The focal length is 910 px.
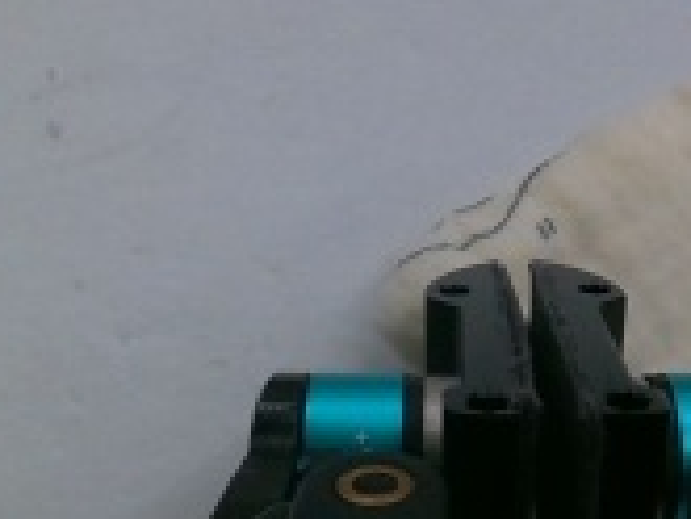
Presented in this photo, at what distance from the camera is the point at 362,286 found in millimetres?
125

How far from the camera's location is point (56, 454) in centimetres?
11.5

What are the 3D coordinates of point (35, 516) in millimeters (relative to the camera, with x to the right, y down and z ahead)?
(-37, 31, 111)

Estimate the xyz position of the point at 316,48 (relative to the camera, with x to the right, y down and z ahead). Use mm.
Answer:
(-4, -34, 151)

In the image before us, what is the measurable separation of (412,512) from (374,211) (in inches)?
2.77

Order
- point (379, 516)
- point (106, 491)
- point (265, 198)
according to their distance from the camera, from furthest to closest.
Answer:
point (265, 198) → point (106, 491) → point (379, 516)

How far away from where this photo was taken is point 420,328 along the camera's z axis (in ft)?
0.389

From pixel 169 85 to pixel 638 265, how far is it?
7.8 cm

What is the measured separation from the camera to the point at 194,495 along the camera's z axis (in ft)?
0.361

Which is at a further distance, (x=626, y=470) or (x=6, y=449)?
(x=6, y=449)

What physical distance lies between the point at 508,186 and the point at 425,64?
0.028 m

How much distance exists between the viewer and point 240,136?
142 millimetres

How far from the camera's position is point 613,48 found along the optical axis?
14.6 centimetres

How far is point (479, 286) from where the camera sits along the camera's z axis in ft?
0.312

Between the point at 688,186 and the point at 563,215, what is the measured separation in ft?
0.064

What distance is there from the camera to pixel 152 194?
5.39 inches

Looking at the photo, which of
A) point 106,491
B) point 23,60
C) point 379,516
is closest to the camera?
point 379,516

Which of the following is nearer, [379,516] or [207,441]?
[379,516]

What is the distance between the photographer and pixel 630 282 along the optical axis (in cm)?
11.6

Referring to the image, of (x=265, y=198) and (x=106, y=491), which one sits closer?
(x=106, y=491)

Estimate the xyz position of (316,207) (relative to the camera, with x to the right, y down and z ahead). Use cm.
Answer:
(-0.4, -0.7, 13.3)

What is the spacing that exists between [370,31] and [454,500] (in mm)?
96

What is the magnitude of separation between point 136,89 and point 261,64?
20 millimetres
